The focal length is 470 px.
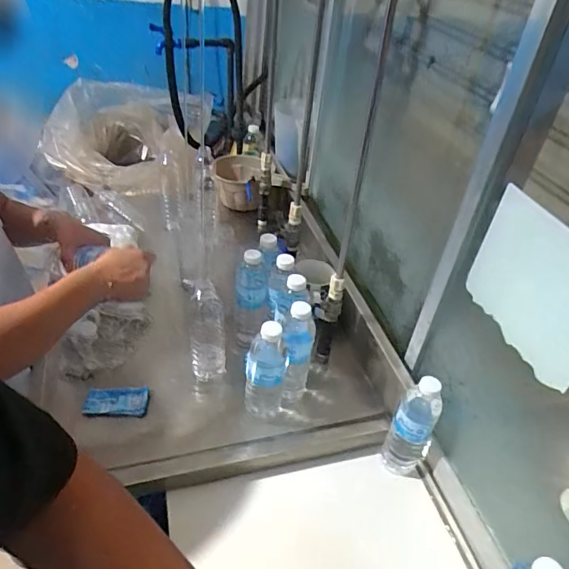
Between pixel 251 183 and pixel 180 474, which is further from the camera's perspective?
pixel 251 183

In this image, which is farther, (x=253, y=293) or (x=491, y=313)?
(x=253, y=293)

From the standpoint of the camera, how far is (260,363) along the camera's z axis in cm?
72.0

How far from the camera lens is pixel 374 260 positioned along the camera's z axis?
3.412ft

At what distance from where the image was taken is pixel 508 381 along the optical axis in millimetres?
669

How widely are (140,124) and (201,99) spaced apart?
20.9 centimetres

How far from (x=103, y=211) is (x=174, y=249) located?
0.653 feet

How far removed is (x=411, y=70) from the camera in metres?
1.224

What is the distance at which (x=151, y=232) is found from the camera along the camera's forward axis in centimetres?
123.0

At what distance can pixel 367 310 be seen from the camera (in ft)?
2.992

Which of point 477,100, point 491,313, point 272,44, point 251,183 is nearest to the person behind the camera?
point 491,313

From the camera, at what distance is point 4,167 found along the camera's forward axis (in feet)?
5.323

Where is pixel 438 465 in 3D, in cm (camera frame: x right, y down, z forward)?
(24.8, 29.1, 76.6)

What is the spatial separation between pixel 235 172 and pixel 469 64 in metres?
0.650

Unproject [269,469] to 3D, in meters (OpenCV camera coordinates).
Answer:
(-0.024, 0.298, 0.767)

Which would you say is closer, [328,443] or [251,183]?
[328,443]

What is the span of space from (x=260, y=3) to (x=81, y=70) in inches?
24.97

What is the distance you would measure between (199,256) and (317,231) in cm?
28.9

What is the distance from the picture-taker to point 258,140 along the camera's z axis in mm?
1322

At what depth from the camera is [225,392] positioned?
2.737 feet

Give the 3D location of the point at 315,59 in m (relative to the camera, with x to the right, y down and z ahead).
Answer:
(0.084, -0.623, 1.312)

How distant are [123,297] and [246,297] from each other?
8.66 inches

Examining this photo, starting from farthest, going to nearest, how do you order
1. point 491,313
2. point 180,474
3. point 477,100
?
point 477,100 > point 180,474 > point 491,313
